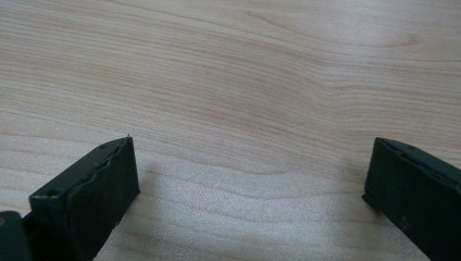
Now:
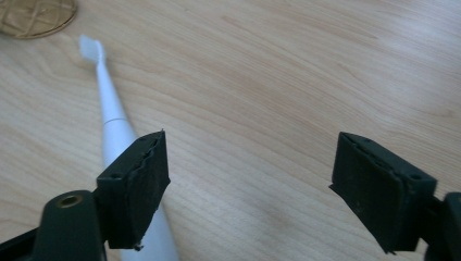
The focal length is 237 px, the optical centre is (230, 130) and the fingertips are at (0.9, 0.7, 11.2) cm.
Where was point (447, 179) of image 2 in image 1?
[433, 137]
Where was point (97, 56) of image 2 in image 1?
out of view
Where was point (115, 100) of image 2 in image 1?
out of view
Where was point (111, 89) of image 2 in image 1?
out of view
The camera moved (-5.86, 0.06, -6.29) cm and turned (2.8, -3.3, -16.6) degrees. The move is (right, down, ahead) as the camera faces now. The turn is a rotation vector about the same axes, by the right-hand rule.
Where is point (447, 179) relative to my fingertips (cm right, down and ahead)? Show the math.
Match in image 1: (433, 137)
Lens distortion: small
Without the rotation = (433, 137) rotated by (-2.8, 3.3, 16.6) degrees = (447, 213)
Shift in y = 213 - 179 = 34 px
Pixels from centre = 213 - 130 = 83 px
Depth = (focal length · move down - pixels from centre · move ahead) / shift = (237 · 0.06 - 83 · (-6.29)) / 34 = (14.22 - (-522.07)) / 34 = 536.29 / 34 = 15.8 cm
Right of the camera = (x - centre x) · depth / focal length = (447 - 230) · 15.8 / 237 = 14.5 cm
Down from the camera = (y - centre y) · depth / focal length = (179 - 130) · 15.8 / 237 = 3.3 cm
Offset = (right, down, depth) - fingertips = (14.5, 3.3, 15.8) - (0.9, 0.7, 11.2) = (13.6, 2.6, 4.6) cm
Between the fingers? no
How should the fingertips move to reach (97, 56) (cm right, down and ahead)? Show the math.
Match in image 1: out of view, so can't triangulate
Depth ≈ 17.4 cm
Right of the camera = (x - centre x) · depth / focal length = (97 - 230) · 17.4 / 237 = -9.8 cm
Down from the camera = (y - centre y) · depth / focal length = (56 - 130) · 17.4 / 237 = -5.4 cm
Offset = (right, down, depth) - fingertips = (-9.8, -5.4, 17.4) - (0.9, 0.7, 11.2) = (-10.7, -6.1, 6.2) cm
Between the fingers? no
